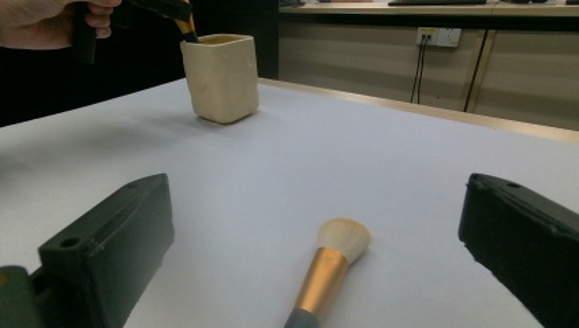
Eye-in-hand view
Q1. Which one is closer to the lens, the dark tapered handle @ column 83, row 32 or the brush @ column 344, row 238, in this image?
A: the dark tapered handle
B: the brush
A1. B

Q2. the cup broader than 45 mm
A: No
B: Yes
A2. B

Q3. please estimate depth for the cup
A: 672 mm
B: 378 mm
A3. B

